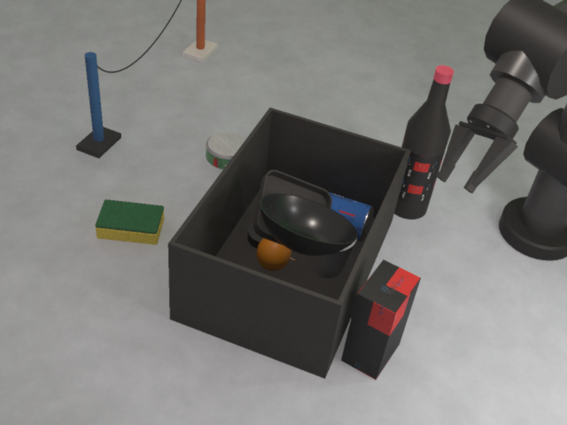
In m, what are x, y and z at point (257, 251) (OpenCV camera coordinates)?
(-0.043, 0.064, 1.227)

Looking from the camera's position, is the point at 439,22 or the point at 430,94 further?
the point at 439,22

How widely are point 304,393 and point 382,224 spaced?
0.298 metres

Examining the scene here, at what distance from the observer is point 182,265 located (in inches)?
41.74

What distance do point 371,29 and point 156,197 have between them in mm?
838

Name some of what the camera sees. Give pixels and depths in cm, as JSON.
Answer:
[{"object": "sponge", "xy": [129, 221], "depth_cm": 126.2}, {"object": "bowl", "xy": [306, 224], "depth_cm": 118.5}, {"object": "box", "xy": [379, 318], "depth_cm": 102.5}, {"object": "bottle", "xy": [425, 148], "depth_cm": 126.6}]

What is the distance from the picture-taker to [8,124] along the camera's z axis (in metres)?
1.480

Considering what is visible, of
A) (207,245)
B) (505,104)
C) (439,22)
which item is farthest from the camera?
(439,22)

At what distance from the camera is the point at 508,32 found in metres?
1.030

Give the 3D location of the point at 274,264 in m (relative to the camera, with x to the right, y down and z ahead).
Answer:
(-0.015, 0.085, 1.213)

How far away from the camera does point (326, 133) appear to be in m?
1.291

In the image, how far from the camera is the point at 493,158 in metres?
1.013

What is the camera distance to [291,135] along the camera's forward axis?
52.04 inches

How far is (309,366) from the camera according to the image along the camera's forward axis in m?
1.097

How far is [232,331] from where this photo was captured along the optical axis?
1115 millimetres

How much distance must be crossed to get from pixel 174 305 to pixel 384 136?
2.146 ft

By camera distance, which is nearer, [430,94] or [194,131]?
[430,94]

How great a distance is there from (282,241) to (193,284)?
0.144 m
